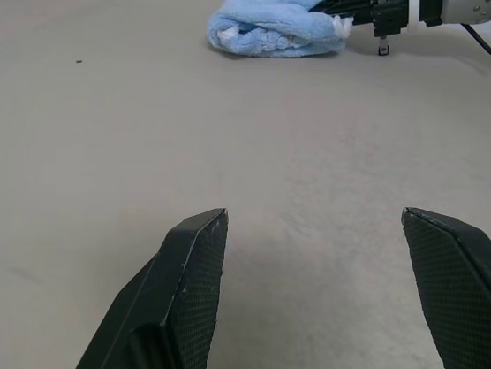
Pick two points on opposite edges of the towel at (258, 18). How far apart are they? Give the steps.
True span ≈ 12.4 cm
Endpoints: (211, 18), (340, 18)
Span in the image = 340 - 211 = 129 px
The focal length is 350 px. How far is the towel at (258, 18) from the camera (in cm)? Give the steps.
Depth = focal length × true span / span in the image = 350 × 12.4 / 129 = 33.6 cm
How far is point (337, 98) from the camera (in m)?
0.302
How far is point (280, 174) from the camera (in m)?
0.231
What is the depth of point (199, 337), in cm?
7.2
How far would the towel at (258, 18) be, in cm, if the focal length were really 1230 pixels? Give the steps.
Depth = focal length × true span / span in the image = 1230 × 12.4 / 129 = 118.2 cm
